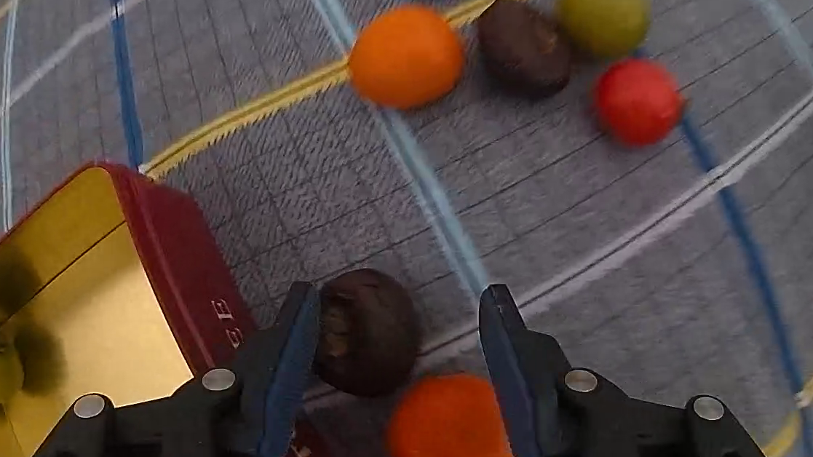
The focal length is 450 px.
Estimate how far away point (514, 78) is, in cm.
14.5
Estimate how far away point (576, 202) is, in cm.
15.0
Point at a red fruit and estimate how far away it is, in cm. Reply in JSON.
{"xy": [635, 93], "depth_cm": 13.2}
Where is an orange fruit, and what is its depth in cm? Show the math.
Pixel: (405, 60)
Edge pixels: (352, 85), (455, 33)
Size in pixels = √((455 − 352)² + (85 − 33)²) = 115 px
Actual size ≈ 4.0 cm
Distance from the camera = focal length × actual size ÷ size in pixels = 450 × 4.0 ÷ 115 = 15.7 cm
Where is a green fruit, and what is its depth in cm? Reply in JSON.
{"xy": [603, 12], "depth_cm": 13.7}
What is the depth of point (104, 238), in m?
0.17
